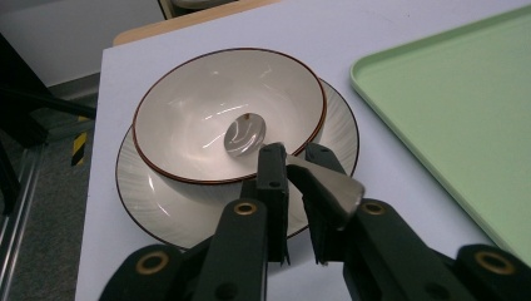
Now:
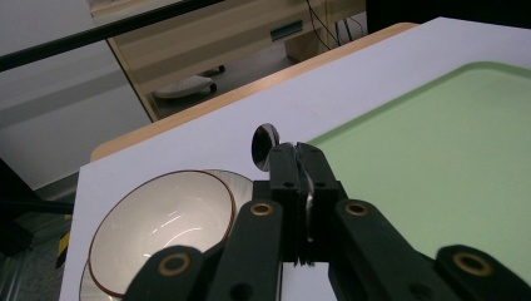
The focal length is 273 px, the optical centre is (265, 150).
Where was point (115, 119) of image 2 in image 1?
[131, 21]
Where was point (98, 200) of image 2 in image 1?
[126, 86]
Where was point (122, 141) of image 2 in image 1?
[149, 30]
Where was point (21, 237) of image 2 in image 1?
[37, 131]
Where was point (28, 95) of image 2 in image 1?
out of view
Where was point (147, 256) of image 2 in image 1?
[194, 147]
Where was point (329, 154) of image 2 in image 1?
[410, 68]
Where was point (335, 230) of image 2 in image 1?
on the gripper
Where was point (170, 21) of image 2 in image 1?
out of view
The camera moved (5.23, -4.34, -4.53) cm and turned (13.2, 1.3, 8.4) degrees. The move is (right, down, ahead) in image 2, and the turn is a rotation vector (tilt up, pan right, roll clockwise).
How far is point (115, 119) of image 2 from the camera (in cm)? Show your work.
Same point in image 1: (131, 21)
Lens distortion: small
Without the rotation = (131, 21) rotated by (-13.2, -1.3, -8.4) degrees = (121, 110)
Parallax in y = 110 - 119 = -9 px, too small to triangulate
Depth ≈ 134.6 cm
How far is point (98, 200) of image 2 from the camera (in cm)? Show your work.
Same point in image 1: (126, 86)
Lens distortion: small
Without the rotation = (126, 86) rotated by (-13.2, -1.3, -8.4) degrees = (117, 171)
Parallax in y = 171 - 200 = -29 px
Pixels from centre = 171 - 150 = 21 px
Depth = (focal length · move down - pixels from centre · move ahead) / parallax = (273 · (-4.34) - 21 · (-4.53)) / (-29) = (-1184.82 - (-95.13)) / (-29) = -1089.69 / (-29) = 37.6 cm
